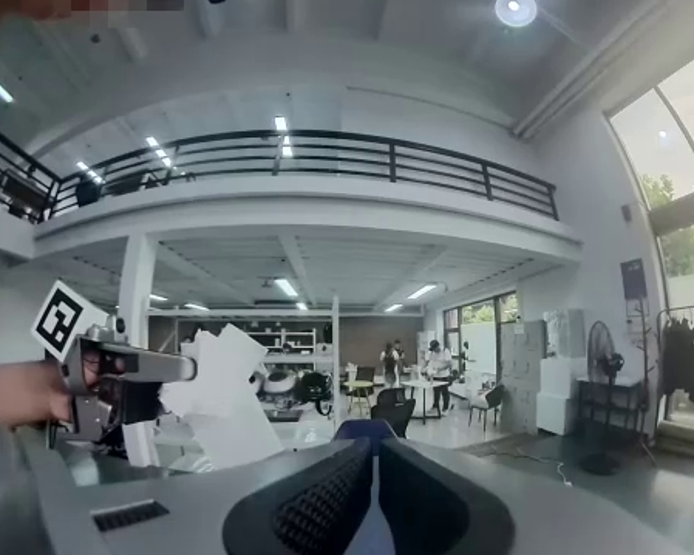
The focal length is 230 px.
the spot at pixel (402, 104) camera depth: 3.4 metres
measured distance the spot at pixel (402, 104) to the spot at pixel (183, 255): 4.3 metres
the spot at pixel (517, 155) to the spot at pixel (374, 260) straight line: 3.2 metres
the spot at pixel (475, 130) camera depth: 3.4 metres
